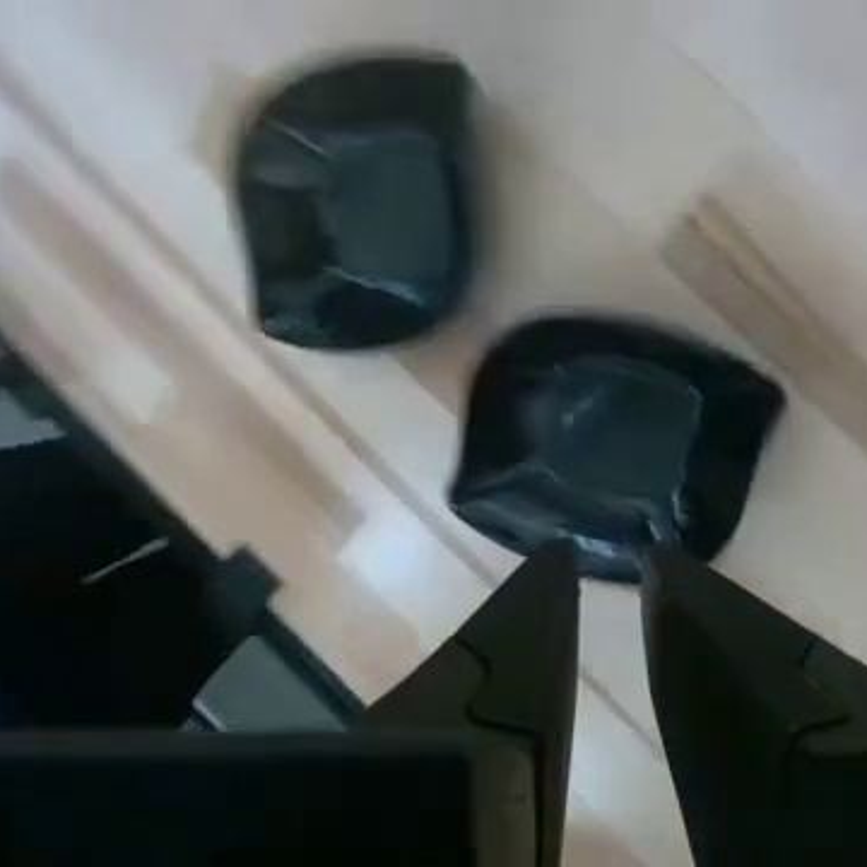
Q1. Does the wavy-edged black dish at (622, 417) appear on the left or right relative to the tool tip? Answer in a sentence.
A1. Relative to the gripper, the wavy-edged black dish at (622, 417) is on the right.

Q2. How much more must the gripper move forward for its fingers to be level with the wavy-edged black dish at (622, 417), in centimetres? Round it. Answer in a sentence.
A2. Measured along the approach axis, the fingertips are short of the wavy-edged black dish at (622, 417) by 12 centimeters.

